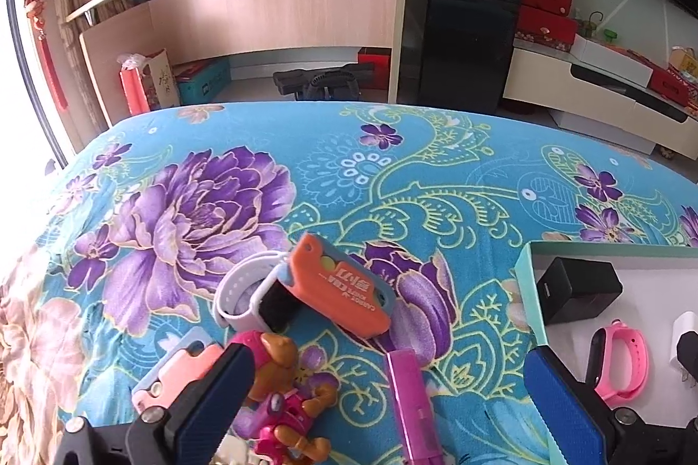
Would pushing the orange box cutter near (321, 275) away from the pink watch send it rightward in this image?
(A) yes (B) no
B
Of two statements, 'the pink watch is left of the centre' and 'the pink watch is right of the centre', which is false, the second or the first?
(A) the second (B) the first
B
